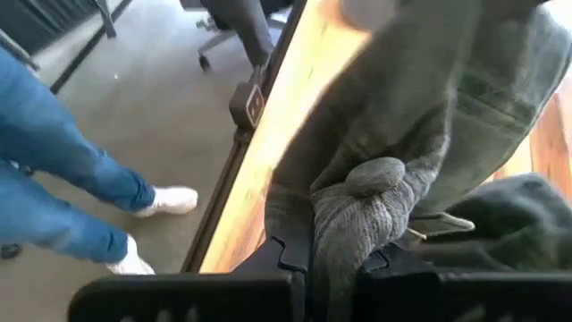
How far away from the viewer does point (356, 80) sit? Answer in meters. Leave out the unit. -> 0.099
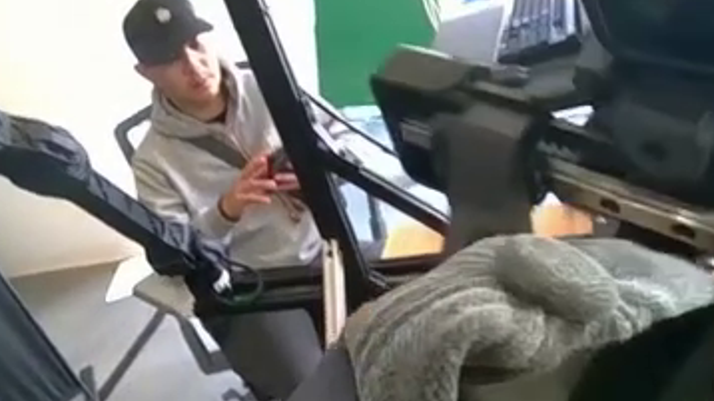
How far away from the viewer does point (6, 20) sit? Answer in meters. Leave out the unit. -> 2.531
